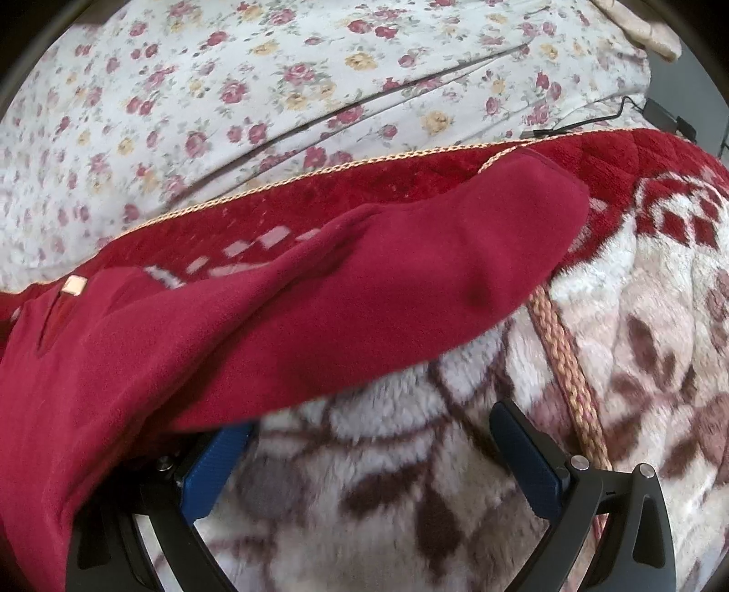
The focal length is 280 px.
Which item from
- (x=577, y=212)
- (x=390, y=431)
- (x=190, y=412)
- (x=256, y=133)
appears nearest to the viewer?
(x=190, y=412)

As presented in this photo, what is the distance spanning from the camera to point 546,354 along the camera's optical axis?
0.119 meters

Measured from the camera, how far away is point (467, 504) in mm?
80

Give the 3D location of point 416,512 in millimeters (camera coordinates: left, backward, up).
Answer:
(-17, -80, -65)

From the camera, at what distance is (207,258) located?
17.4 centimetres

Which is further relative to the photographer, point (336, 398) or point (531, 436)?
point (336, 398)

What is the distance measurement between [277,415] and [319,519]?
0.145 feet

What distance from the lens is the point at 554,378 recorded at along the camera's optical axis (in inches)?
4.37

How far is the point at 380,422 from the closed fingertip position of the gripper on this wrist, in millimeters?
28

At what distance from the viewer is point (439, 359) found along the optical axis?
11.8 centimetres

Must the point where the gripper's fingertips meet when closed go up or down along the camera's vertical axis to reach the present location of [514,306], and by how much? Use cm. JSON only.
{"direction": "up", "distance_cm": 4.5}

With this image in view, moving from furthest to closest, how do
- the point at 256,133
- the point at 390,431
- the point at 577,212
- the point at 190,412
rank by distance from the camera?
the point at 256,133 > the point at 577,212 > the point at 390,431 > the point at 190,412

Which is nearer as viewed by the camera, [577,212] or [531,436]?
[531,436]

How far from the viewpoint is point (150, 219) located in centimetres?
22.3

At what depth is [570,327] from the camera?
0.113 meters

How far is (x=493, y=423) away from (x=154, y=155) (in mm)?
349

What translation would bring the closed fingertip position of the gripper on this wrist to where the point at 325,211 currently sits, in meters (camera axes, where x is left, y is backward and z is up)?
(0.033, -0.069, 0.120)

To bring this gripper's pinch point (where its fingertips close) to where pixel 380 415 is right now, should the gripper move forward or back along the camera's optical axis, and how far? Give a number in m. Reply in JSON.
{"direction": "back", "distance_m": 0.026}

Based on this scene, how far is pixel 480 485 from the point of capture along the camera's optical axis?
84mm

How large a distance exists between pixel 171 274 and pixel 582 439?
0.262 m

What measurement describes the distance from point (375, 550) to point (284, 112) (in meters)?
0.297

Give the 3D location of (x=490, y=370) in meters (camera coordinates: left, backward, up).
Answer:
(-0.054, -0.114, -0.021)

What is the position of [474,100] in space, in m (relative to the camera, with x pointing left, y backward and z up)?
(-0.102, -0.189, 0.211)

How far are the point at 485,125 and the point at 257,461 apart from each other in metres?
0.310

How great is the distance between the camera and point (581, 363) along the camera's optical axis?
0.102m

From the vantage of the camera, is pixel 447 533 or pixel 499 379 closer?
pixel 447 533

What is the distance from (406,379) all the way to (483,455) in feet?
0.145
